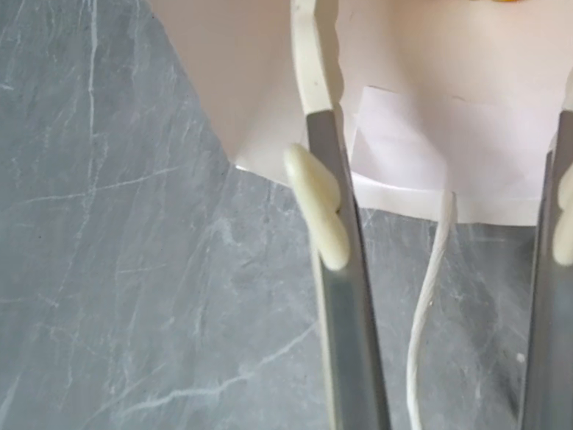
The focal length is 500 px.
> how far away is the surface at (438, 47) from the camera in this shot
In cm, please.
The surface at (438, 47) sits about 21.3 centimetres away.
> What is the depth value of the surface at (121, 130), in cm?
About 27.2 centimetres.
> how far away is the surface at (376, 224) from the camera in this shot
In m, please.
0.201 metres from the camera.
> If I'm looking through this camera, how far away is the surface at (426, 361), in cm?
Maybe 17.3 centimetres.
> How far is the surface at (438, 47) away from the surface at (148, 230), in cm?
~14.6 centimetres
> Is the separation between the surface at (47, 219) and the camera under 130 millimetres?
No.
